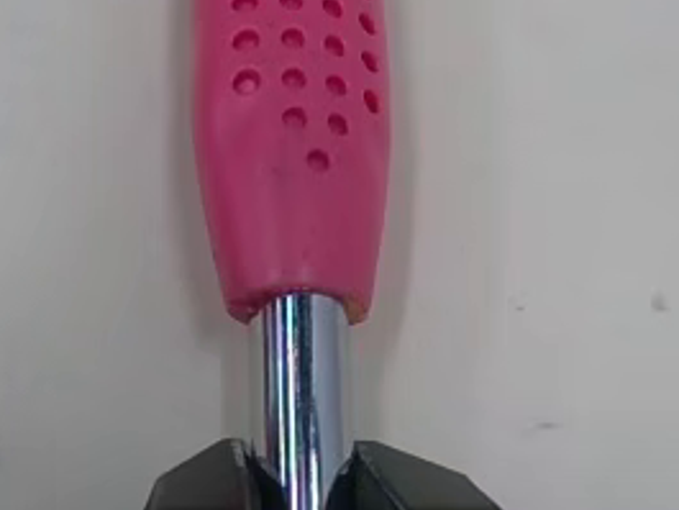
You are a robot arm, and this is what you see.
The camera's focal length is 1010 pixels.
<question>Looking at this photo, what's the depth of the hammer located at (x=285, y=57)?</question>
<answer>Approximately 10.7 cm</answer>
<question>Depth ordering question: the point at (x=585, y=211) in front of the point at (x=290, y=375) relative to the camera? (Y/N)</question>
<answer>N</answer>
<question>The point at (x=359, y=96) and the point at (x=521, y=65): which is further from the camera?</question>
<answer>The point at (x=521, y=65)</answer>
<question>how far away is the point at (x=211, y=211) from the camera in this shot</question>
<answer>Approximately 10.5 cm</answer>
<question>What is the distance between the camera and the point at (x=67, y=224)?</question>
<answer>Approximately 11.0 cm</answer>
